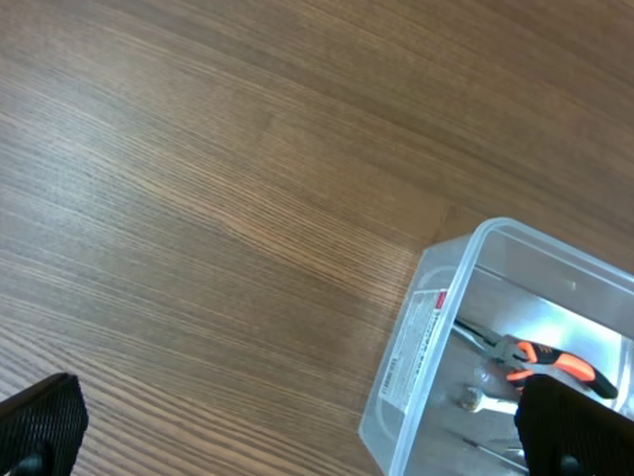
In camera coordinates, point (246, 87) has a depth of 35.9 cm.
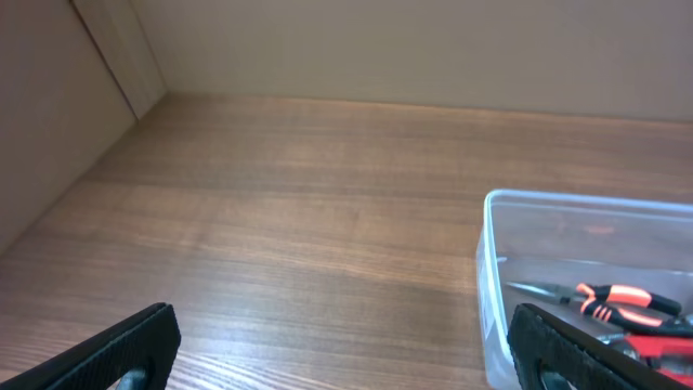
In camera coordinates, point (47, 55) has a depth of 51.0 cm.
